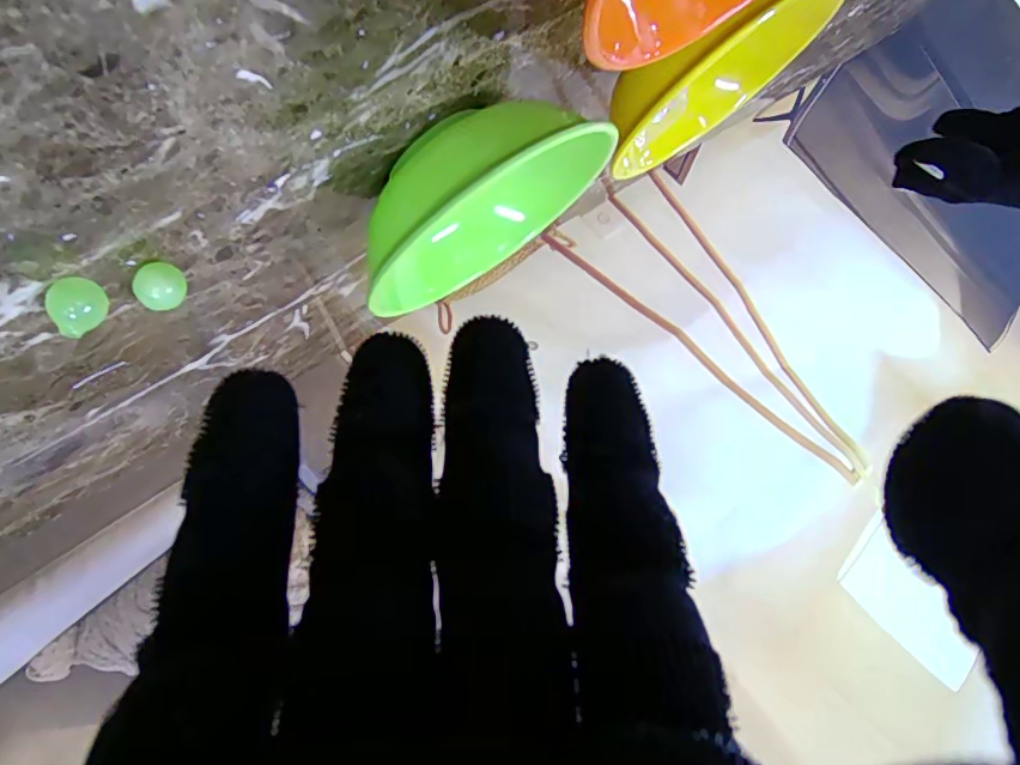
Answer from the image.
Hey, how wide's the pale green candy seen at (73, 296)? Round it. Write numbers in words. Two centimetres
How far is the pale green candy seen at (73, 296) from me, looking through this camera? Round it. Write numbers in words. Twenty-three centimetres
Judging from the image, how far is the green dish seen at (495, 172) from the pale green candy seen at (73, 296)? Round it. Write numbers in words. Sixteen centimetres
